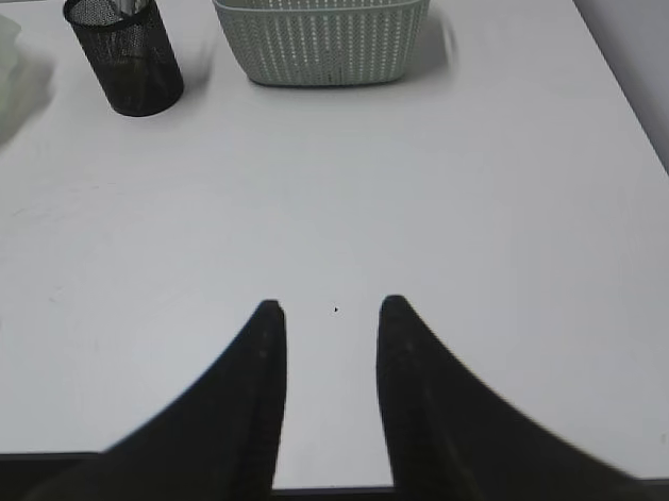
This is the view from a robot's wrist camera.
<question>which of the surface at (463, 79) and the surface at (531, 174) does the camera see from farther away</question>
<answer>The surface at (463, 79)</answer>
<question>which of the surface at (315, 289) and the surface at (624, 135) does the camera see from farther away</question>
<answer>The surface at (624, 135)</answer>
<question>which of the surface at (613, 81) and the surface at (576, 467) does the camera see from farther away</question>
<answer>The surface at (613, 81)</answer>
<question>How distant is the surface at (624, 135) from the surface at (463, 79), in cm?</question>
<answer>15.7 cm</answer>
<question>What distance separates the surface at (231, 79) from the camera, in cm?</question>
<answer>54.2 cm</answer>
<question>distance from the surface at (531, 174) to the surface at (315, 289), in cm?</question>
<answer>20.8 cm</answer>
